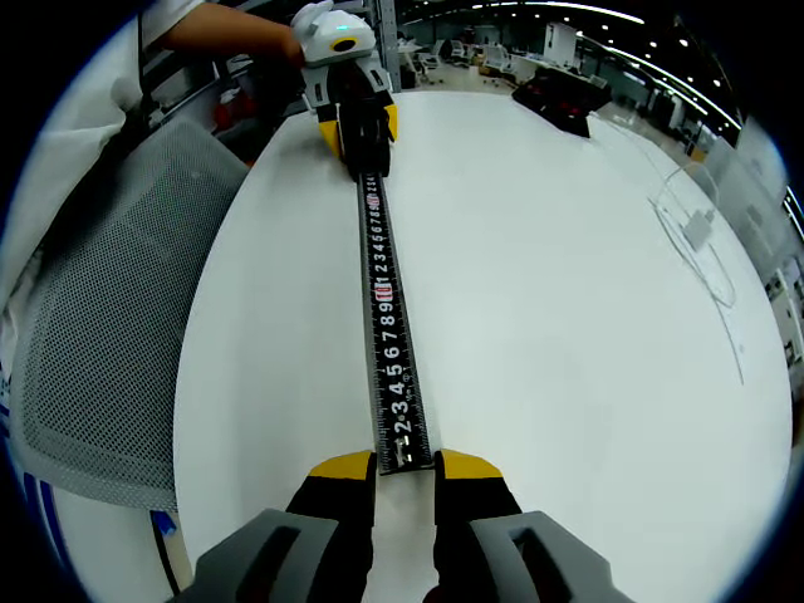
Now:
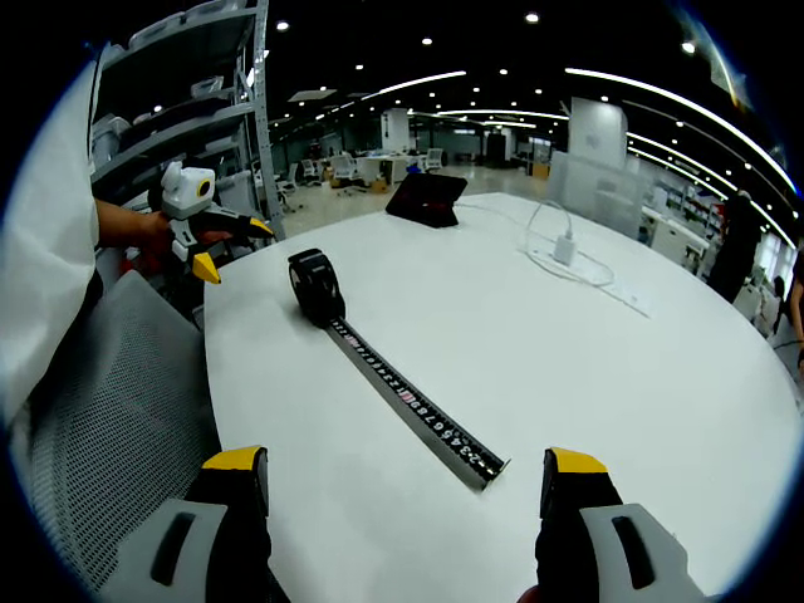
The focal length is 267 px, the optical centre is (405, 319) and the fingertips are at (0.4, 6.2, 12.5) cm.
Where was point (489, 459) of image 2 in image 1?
[420, 440]
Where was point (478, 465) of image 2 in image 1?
[400, 437]
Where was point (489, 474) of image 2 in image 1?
[406, 458]
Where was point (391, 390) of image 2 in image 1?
[370, 274]
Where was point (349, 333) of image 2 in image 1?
[377, 193]
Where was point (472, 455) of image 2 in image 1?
[404, 420]
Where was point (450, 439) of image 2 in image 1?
[393, 379]
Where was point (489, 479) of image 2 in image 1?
[403, 464]
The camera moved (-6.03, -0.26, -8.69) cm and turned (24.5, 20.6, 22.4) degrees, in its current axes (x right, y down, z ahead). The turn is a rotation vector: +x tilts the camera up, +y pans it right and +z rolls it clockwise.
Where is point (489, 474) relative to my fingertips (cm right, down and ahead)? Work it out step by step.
Match in image 1: (406, 458)
Lens distortion: significant, but it mostly cancels in the depth
With the camera's turn undone = (406, 458) rotated by (-24.5, -20.6, -22.4) degrees = (396, 671)
Parallax in y = 671 − 474 = 197 px
Pixels from centre = 671 − 319 = 352 px
Depth = (focal length × move down − pixels from centre × move ahead) ÷ parallax = (267 × (-0.26) − 352 × (-8.69)) ÷ 197 = (-69.42 − (-3058.88)) ÷ 197 = 2989.46 ÷ 197 = 15.2 cm
Right of the camera ≈ 5.7 cm
Down from the camera ≈ 10.4 cm
Offset = (right, down, depth) − fingertips = (5.7, 10.4, 15.2) − (0.4, 6.2, 12.5) = (5.3, 4.2, 2.7) cm
Would the fingertips close on that exact spot? no
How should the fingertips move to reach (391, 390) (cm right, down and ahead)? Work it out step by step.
Match in image 1: (370, 274)
Lens distortion: small
With the camera's turn undone = (370, 274) rotated by (-24.5, -20.6, -22.4) degrees = (267, 432)
Parallax in x = 267 − 391 = -124 px
Pixels from centre = 267 − 405 = -138 px
Depth = (focal length × move right − pixels from centre × move ahead) ÷ parallax = (267 × (-6.03) − (-138) × (-8.69)) ÷ (-124) = (-1610.01 − 1199.22) ÷ (-124) = -2809.23 ÷ (-124) = 22.7 cm
Right of the camera ≈ -1.2 cm
Down from the camera ≈ 6.2 cm
Offset = (right, down, depth) − fingertips = (-1.2, 6.2, 22.7) − (0.4, 6.2, 12.5) = (-1.6, 0.0, 10.2) cm
Would the fingertips close on that exact spot? no
